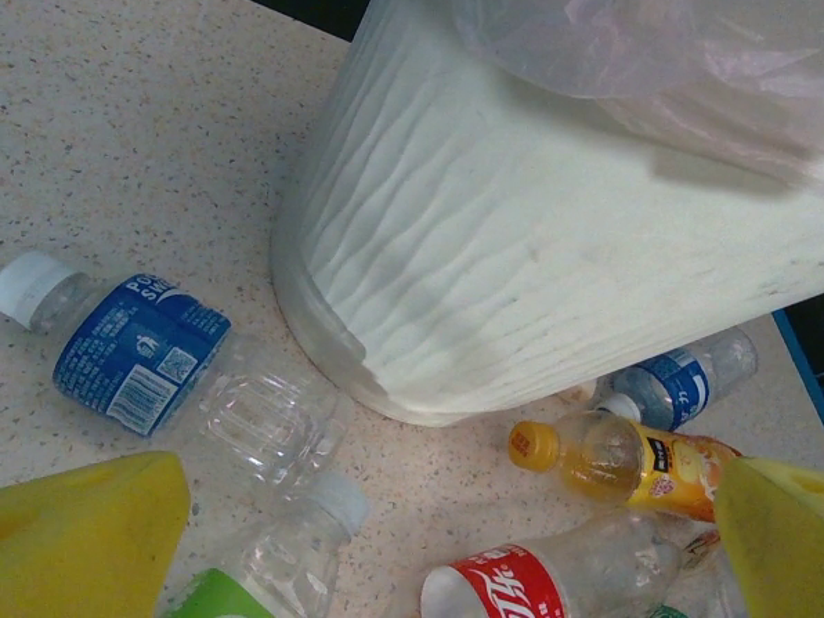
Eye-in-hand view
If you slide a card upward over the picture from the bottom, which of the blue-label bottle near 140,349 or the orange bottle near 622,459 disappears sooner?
the orange bottle
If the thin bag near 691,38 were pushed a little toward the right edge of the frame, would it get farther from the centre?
yes
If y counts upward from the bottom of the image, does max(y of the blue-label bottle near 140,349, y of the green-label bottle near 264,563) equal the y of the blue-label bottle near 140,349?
yes
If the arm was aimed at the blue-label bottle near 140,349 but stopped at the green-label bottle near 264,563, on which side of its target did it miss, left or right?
right
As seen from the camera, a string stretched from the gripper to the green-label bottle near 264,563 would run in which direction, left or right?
left
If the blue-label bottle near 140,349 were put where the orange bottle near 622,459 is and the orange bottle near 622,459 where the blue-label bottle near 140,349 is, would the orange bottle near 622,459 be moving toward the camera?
yes
